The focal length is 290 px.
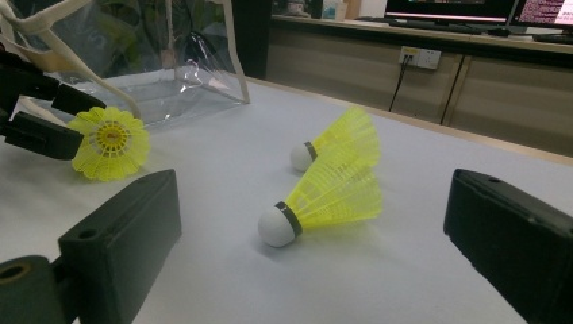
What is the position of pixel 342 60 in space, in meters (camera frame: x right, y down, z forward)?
(0.299, -0.537, 1.551)

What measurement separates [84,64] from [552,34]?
1805 mm

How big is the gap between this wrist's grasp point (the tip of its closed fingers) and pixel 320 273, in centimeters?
9.6

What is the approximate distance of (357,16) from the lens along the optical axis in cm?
187.0

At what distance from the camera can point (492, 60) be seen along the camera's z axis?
1.20m

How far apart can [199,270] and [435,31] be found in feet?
4.82

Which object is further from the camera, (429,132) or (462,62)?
(462,62)

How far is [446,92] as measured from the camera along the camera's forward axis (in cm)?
133.8

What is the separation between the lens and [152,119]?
36.6cm

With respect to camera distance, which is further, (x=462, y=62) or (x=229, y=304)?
(x=462, y=62)

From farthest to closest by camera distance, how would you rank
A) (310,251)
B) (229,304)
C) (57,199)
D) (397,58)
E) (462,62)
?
1. (397,58)
2. (462,62)
3. (57,199)
4. (310,251)
5. (229,304)

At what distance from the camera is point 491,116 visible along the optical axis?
1.28 meters

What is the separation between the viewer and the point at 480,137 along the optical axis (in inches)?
18.22

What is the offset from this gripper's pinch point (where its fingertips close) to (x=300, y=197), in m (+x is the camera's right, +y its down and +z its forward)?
(0.001, 0.018, 0.088)

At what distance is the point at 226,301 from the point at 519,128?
4.937 ft

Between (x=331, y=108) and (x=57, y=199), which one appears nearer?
(x=57, y=199)

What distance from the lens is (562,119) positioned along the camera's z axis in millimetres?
1150

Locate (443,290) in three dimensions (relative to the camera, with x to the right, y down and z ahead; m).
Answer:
(0.096, 0.079, 0.177)

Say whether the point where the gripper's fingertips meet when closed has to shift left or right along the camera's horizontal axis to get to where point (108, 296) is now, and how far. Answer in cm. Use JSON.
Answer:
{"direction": "left", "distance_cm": 4.2}

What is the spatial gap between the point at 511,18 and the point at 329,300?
5.772 ft

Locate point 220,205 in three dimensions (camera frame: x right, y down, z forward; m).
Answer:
(-0.052, 0.036, 0.236)

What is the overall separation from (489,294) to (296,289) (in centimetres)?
11.8

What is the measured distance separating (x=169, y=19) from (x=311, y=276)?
0.33m

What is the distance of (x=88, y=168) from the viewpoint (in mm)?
248

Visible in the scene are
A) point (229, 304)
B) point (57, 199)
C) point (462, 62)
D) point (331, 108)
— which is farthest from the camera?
point (462, 62)

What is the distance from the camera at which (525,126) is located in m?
1.23

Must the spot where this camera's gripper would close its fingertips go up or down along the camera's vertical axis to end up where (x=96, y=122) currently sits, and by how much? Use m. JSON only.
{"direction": "up", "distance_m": 0.040}
